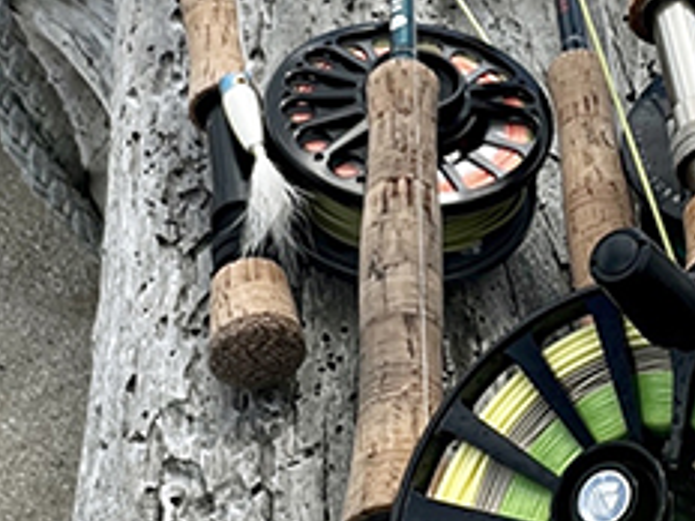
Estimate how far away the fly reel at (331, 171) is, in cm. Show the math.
Opposite edges: (268, 144), (552, 144)
Real span ≈ 9.5 cm
Span in pixels = 552 − 268 = 284 px
Focal length ≈ 1430 px
Distance = focal length × real span ÷ span in pixels = 1430 × 9.5 ÷ 284 = 47.8 cm
